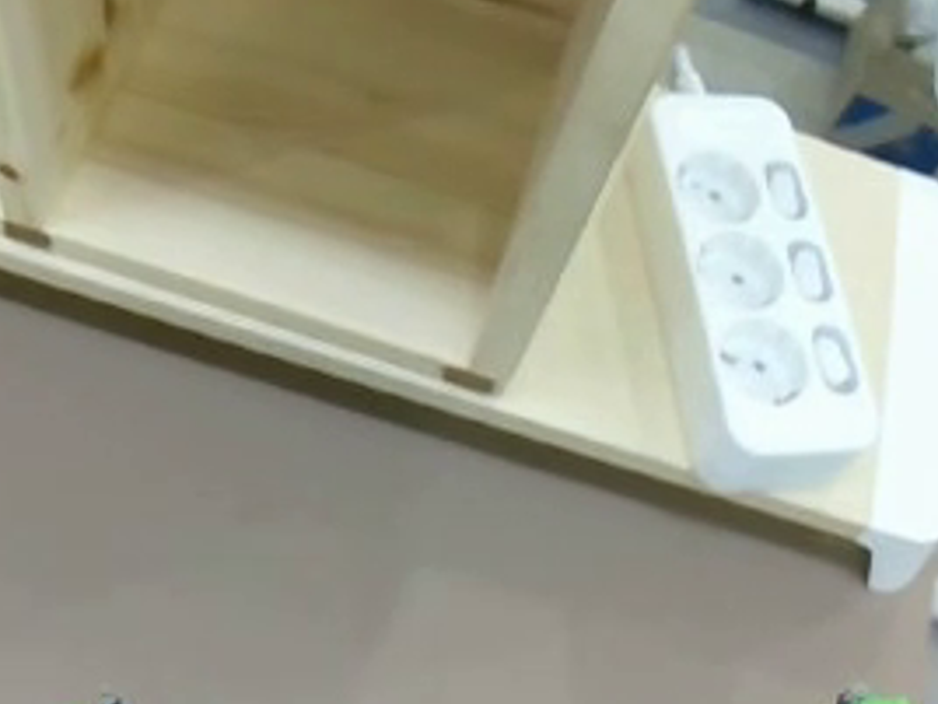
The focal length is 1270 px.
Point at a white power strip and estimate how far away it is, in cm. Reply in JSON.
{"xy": [771, 373], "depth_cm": 49.7}
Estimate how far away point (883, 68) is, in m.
1.790
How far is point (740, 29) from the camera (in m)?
1.937
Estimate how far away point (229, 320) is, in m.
0.509
